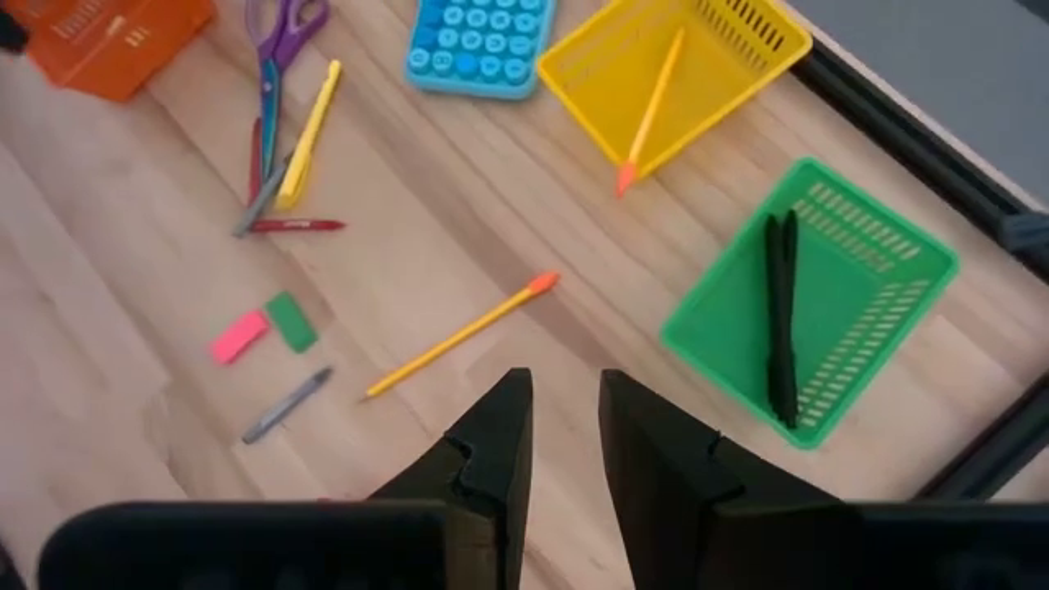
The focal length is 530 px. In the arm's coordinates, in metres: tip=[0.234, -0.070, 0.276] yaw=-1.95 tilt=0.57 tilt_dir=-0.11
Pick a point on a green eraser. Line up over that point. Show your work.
Green eraser: at (286, 313)
Spot straight below the gripper: (600, 396)
Offset right in the picture ~ -0.248 m
Offset up in the picture ~ 0.067 m
Picture right, in the arm's axes = (cos(yaw), sin(yaw)) = (cos(-1.95), sin(-1.95)) = (-0.370, -0.929)
Picture up, in the arm's axes = (-sin(yaw), cos(yaw)) = (0.929, -0.370)
Move = offset right * picture right + offset up * picture up = -0.248 * (-0.370, -0.929) + 0.067 * (0.929, -0.370) = (0.154, 0.206) m
New position = tip + move = (0.234, -0.070) + (0.154, 0.206) = (0.388, 0.136) m
Distance to move = sqrt(0.154**2 + 0.206**2) = 0.257 m
Lined up before moving (within 0.02 m)? 0.257 >= 0.02, so no
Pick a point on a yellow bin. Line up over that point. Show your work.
Yellow bin: at (744, 40)
Spot straight below the gripper: (600, 396)
Offset right in the picture ~ 0.115 m
Offset up in the picture ~ 0.260 m
Picture right, in the arm's axes = (cos(yaw), sin(yaw)) = (cos(-1.95), sin(-1.95)) = (-0.370, -0.929)
Picture up, in the arm's axes = (-sin(yaw), cos(yaw)) = (0.929, -0.370)
Move = offset right * picture right + offset up * picture up = 0.115 * (-0.370, -0.929) + 0.260 * (0.929, -0.370) = (0.199, -0.203) m
New position = tip + move = (0.234, -0.070) + (0.199, -0.203) = (0.433, -0.273) m
Distance to move = sqrt(0.199**2 + (-0.203)**2) = 0.284 m
Lined up before moving (within 0.02 m)? 0.284 >= 0.02, so no
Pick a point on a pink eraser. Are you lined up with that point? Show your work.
Pink eraser: at (249, 326)
Spot straight below the gripper: (600, 396)
Offset right in the picture ~ -0.278 m
Offset up in the picture ~ 0.056 m
Picture right, in the arm's axes = (cos(yaw), sin(yaw)) = (cos(-1.95), sin(-1.95)) = (-0.370, -0.929)
Picture up, in the arm's axes = (-sin(yaw), cos(yaw)) = (0.929, -0.370)
Move = offset right * picture right + offset up * picture up = -0.278 * (-0.370, -0.929) + 0.056 * (0.929, -0.370) = (0.155, 0.238) m
New position = tip + move = (0.234, -0.070) + (0.155, 0.238) = (0.389, 0.168) m
Distance to move = sqrt(0.155**2 + 0.238**2) = 0.284 m
Lined up (within 0.02 m)? 0.284 >= 0.02, so no
